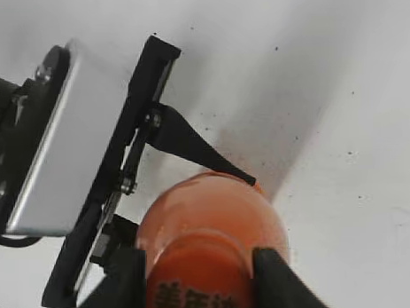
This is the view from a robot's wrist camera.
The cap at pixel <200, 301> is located 0.009 metres from the end effector's fingertips.
